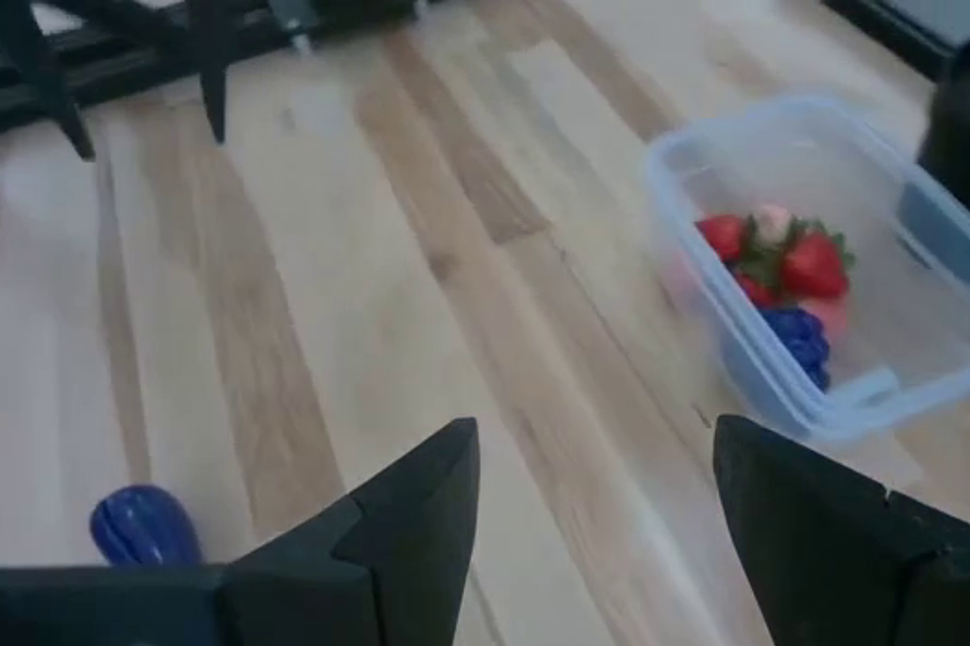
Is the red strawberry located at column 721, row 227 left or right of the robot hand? right
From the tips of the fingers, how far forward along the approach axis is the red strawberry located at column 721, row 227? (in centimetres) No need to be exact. 24 centimeters
